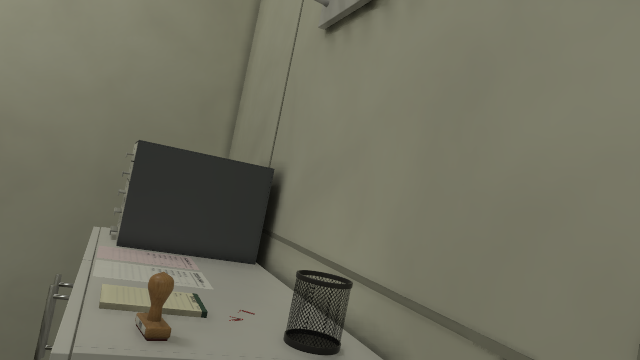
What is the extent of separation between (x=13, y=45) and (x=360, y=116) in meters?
1.415

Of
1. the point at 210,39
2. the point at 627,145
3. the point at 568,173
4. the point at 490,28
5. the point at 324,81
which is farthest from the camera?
the point at 210,39

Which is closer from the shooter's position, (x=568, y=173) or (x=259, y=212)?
(x=568, y=173)

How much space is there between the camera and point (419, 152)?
74.9 cm

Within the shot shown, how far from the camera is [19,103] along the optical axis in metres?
1.740

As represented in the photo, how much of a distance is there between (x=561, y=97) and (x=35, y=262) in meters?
1.828

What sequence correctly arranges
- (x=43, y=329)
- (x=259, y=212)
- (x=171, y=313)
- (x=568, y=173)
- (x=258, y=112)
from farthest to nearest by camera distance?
(x=258, y=112)
(x=259, y=212)
(x=43, y=329)
(x=171, y=313)
(x=568, y=173)

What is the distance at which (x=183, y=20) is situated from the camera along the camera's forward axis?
1.935 metres

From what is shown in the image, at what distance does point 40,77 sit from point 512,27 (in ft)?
5.539

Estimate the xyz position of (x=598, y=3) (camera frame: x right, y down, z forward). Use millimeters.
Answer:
(282, -179, 503)

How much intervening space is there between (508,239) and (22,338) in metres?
1.833

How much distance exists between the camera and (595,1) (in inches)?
19.96

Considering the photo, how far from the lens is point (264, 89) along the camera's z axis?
170.1 cm

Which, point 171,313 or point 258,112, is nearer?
point 171,313

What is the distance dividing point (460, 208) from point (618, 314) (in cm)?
24.0

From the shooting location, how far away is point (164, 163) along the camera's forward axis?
1211mm

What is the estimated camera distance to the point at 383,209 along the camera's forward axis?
81.4cm

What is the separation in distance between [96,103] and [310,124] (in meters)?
1.022

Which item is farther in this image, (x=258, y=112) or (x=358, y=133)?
(x=258, y=112)

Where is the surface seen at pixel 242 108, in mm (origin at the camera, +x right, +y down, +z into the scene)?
(-306, -283, 1967)

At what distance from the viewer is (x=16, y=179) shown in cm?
174.6

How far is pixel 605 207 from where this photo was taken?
45.2 centimetres

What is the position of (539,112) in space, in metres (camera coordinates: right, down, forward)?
(0.241, -0.074, 0.547)
